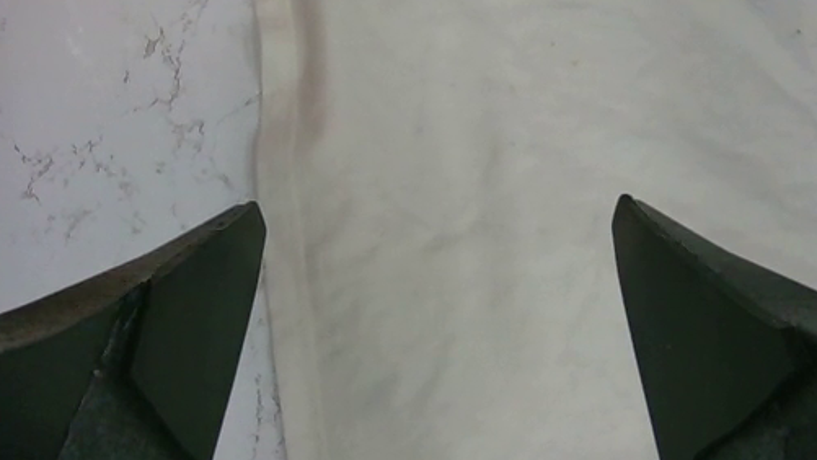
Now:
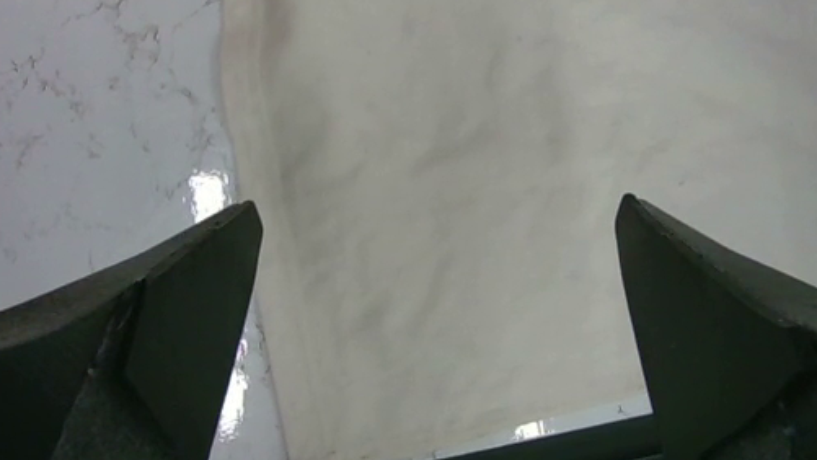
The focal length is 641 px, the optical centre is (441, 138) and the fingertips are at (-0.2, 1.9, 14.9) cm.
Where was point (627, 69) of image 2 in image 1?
[603, 172]
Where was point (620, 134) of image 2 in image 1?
[599, 228]
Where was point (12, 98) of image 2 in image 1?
[68, 177]
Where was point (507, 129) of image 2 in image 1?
[503, 221]
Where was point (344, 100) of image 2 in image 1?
[364, 190]
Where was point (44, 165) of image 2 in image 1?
[91, 238]
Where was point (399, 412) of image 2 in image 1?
out of view
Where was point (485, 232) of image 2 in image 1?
[484, 313]
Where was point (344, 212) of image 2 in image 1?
[360, 290]
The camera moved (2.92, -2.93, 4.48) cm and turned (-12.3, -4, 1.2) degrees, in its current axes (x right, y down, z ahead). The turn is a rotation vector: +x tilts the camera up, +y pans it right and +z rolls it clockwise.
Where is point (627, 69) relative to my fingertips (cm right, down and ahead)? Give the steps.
Same point in image 1: (603, 172)
Lens distortion: small
Corrected for the turn = (603, 172) rotated by (12.3, 4, -1.2) degrees = (653, 29)
Shift in y = 29 − 69 = -40 px
Pixels from centre = 29 − 138 = -109 px
Depth = (focal length × move down − pixels from centre × move ahead) / shift = (641 × (-2.93) − (-109) × 4.48) / (-40) = (-1878.13 − (-488.32)) / (-40) = -1389.81 / (-40) = 34.7 cm
Right of the camera = (x − centre x) × depth / focal length = (627 − 441) × 34.7 / 641 = 10.1 cm
Down from the camera = (y − centre y) × depth / focal length = (69 − 138) × 34.7 / 641 = -3.7 cm
Offset = (right, down, depth) − fingertips = (10.1, -3.7, 34.7) − (-0.2, 1.9, 14.9) = (10.3, -5.6, 19.8) cm
Between the fingers? no
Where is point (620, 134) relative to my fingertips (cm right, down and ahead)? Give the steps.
Same point in image 1: (599, 228)
Lens distortion: small
Corrected for the turn = (599, 228) rotated by (12.3, 4, -1.2) degrees = (647, 86)
Shift in y = 86 − 134 = -48 px
Pixels from centre = 86 − 138 = -52 px
Depth = (focal length × move down − pixels from centre × move ahead) / shift = (641 × (-2.93) − (-52) × 4.48) / (-48) = (-1878.13 − (-232.96)) / (-48) = -1645.17 / (-48) = 34.3 cm
Right of the camera = (x − centre x) × depth / focal length = (620 − 441) × 34.3 / 641 = 9.6 cm
Down from the camera = (y − centre y) × depth / focal length = (134 − 138) × 34.3 / 641 = -0.2 cm
Offset = (right, down, depth) − fingertips = (9.6, -0.2, 34.3) − (-0.2, 1.9, 14.9) = (9.8, -2.1, 19.4) cm
Between the fingers? no
